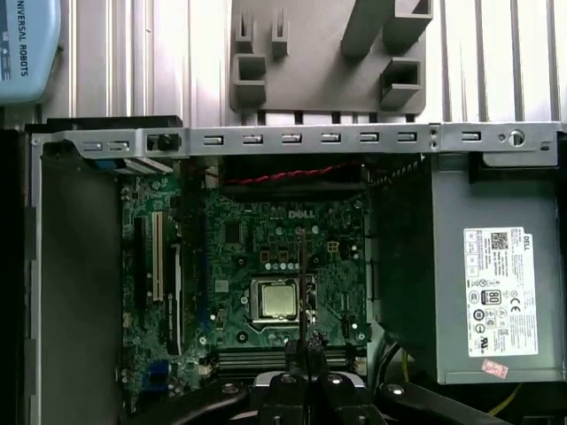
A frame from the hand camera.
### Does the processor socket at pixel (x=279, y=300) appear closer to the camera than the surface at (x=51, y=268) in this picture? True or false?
false

